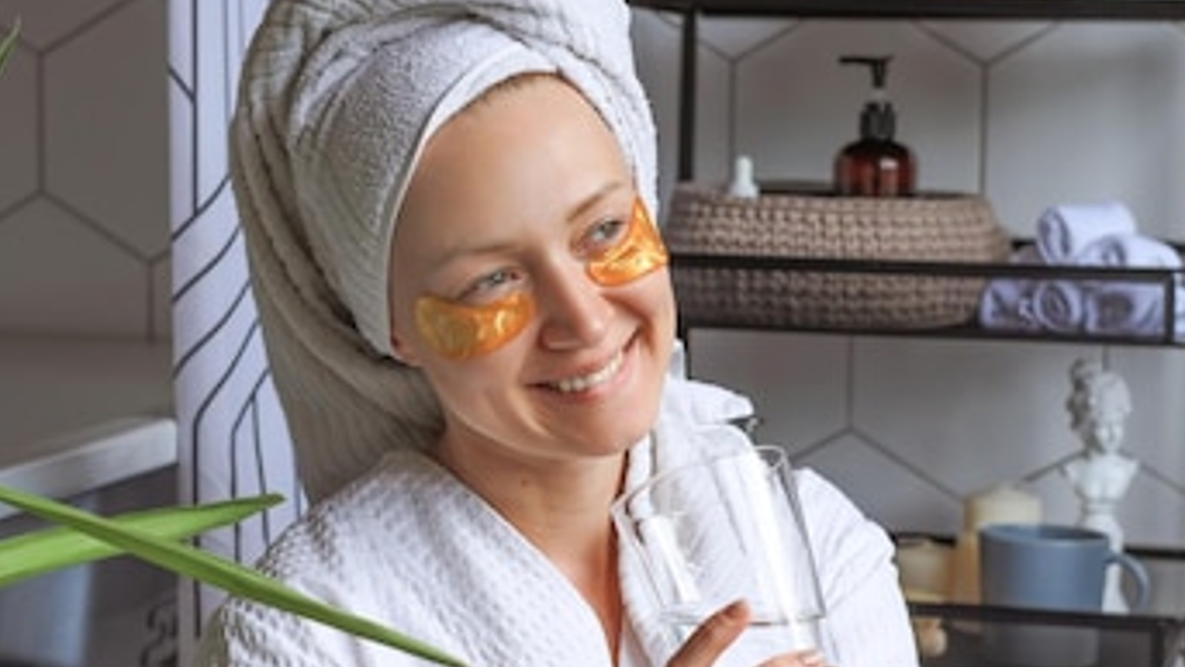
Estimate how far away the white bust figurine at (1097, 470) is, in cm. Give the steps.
Opposite edges: (1103, 363), (1103, 608)
Real size ≈ 23.5 cm
Size in the image = 608 − 363 = 245 px
Focal length ≈ 2860 px
Distance = focal length × real size ÷ size in the image = 2860 × 23.5 ÷ 245 = 274.3 cm
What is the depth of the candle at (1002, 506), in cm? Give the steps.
Opposite edges: (963, 514), (1040, 501)
Real size ≈ 7.5 cm
Size in the image = √((1040 − 963)² + (514 − 501)²) = 78 px
Distance = focal length × real size ÷ size in the image = 2860 × 7.5 ÷ 78 = 275.0 cm
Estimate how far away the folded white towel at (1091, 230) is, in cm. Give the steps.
Opposite edges: (1035, 235), (1136, 231)
Real size ≈ 9.3 cm
Size in the image = √((1136 − 1035)² + (235 − 231)²) = 101 px
Distance = focal length × real size ÷ size in the image = 2860 × 9.3 ÷ 101 = 263.3 cm
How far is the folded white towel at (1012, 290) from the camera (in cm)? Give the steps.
Opposite edges: (1018, 242), (1020, 336)
Real size ≈ 8.6 cm
Size in the image = √((1020 − 1018)² + (336 − 242)²) = 94 px
Distance = focal length × real size ÷ size in the image = 2860 × 8.6 ÷ 94 = 261.7 cm
